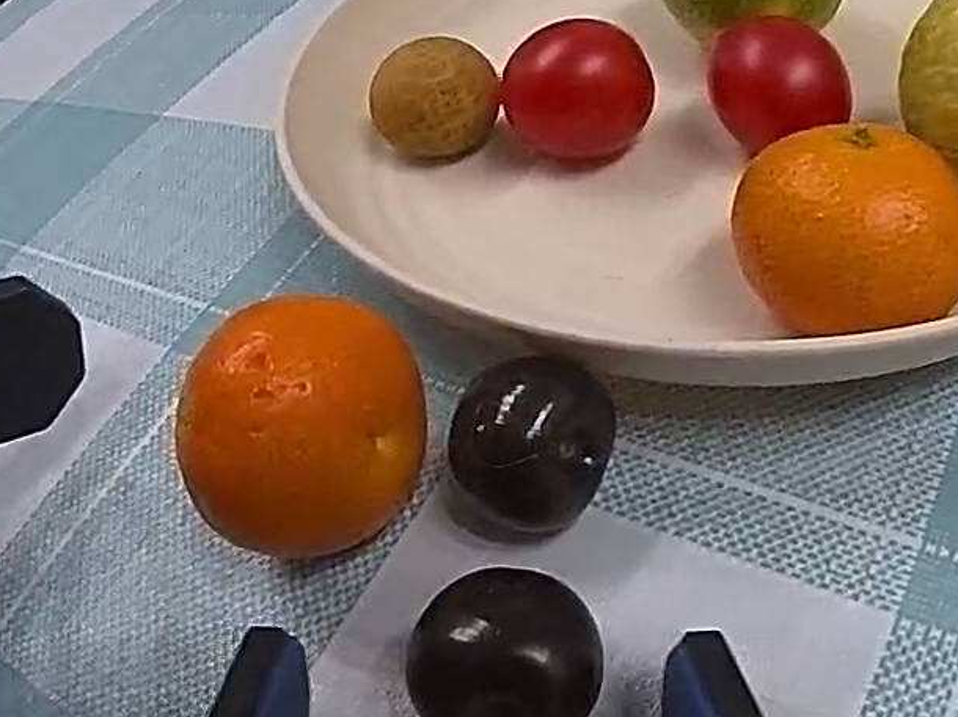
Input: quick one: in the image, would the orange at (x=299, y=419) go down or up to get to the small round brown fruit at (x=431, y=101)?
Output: up
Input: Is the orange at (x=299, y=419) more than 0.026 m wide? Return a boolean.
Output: true
